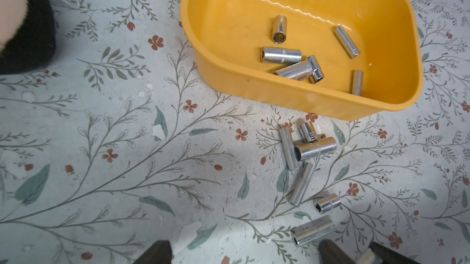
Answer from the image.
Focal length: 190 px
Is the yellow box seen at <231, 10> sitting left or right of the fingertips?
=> left
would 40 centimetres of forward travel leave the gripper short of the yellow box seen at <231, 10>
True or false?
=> false
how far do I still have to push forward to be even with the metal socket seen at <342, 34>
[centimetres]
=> 22.6
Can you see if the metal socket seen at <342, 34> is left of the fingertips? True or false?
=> false
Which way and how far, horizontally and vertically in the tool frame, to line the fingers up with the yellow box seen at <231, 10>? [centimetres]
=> 2.3 to the left / 12.3 up
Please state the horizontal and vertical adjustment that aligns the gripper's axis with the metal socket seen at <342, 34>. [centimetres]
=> 12.5 to the right / 9.9 up
